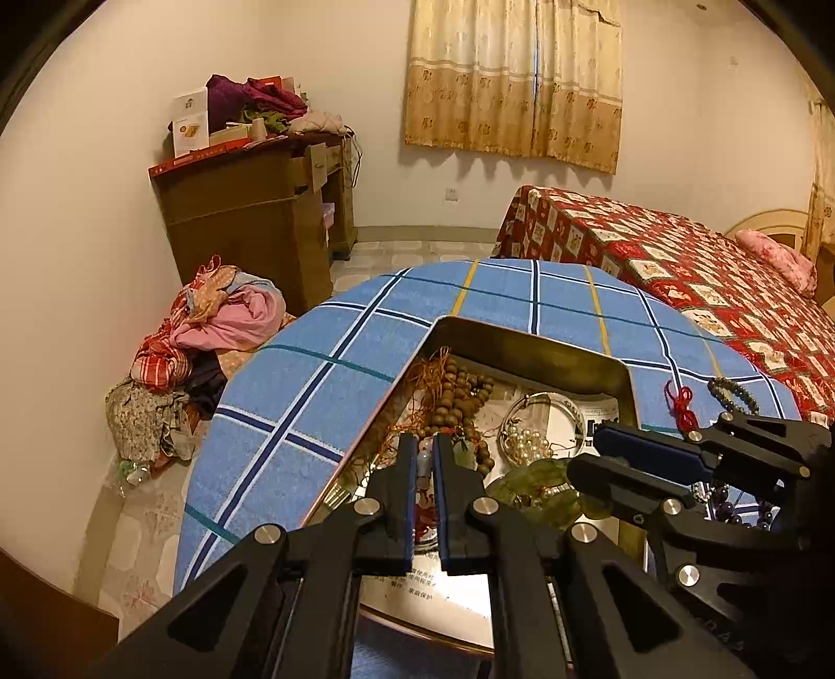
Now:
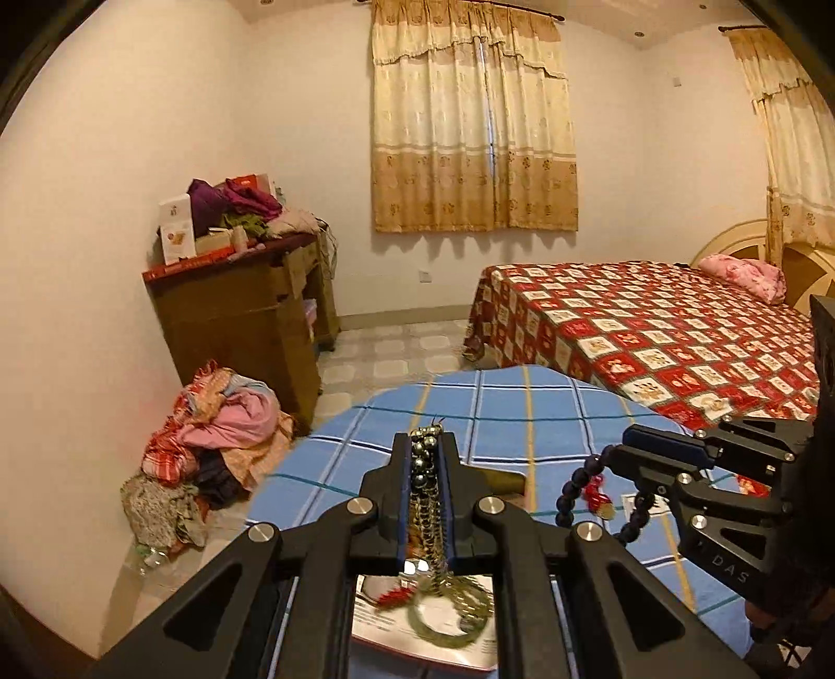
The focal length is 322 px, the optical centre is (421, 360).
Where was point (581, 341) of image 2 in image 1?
[633, 261]
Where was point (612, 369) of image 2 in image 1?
[669, 293]
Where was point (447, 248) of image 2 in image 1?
[478, 169]
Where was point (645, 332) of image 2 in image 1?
[696, 270]
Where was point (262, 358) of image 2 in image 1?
[271, 255]
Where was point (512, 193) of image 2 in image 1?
[553, 124]
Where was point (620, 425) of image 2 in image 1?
[694, 343]
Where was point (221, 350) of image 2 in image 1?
[228, 248]
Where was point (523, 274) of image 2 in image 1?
[562, 196]
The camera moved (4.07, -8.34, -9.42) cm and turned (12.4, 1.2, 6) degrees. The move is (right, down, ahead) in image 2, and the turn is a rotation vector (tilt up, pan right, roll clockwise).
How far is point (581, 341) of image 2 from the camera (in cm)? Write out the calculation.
Same point in image 1: (633, 261)
Lens distortion: too large to triangulate
Depth by eye ≈ 68.1 cm
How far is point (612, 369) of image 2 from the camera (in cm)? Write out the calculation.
Same point in image 1: (669, 293)
Lens distortion: too large to triangulate
Depth by eye ≈ 56.2 cm
